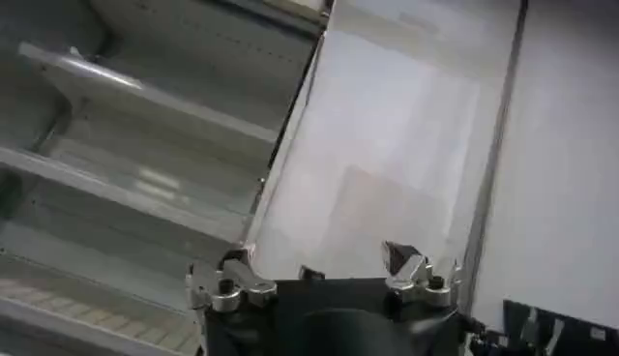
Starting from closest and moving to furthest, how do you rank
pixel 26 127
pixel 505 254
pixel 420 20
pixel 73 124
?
1. pixel 26 127
2. pixel 73 124
3. pixel 505 254
4. pixel 420 20

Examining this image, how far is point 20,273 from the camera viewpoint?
1070mm

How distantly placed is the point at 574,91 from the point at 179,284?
245.8 cm

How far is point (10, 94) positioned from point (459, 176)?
1975 mm

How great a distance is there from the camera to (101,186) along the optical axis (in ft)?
3.088

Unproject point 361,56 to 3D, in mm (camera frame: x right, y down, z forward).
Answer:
(272, -725, 1819)

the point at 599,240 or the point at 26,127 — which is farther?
the point at 599,240

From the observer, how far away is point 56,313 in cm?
85.6

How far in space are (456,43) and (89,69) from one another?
1.883m

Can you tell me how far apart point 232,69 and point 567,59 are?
206.4 cm

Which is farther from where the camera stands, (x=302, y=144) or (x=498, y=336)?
(x=302, y=144)

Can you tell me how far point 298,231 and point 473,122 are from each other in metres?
1.188

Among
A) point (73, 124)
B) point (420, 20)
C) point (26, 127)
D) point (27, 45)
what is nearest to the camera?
point (27, 45)

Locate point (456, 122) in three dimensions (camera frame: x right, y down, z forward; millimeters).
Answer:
(816, -350, 1814)

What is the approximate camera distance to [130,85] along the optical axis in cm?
105.4

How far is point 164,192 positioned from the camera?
133.2 cm

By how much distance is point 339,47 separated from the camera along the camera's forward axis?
1.813 metres

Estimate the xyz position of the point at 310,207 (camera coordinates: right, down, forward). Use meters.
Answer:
(-0.012, 0.114, 1.568)

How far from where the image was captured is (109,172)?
4.326 ft

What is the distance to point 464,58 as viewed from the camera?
75.05 inches

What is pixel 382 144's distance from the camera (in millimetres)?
1721

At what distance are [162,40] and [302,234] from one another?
1.086m

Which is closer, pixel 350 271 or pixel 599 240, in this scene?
pixel 350 271
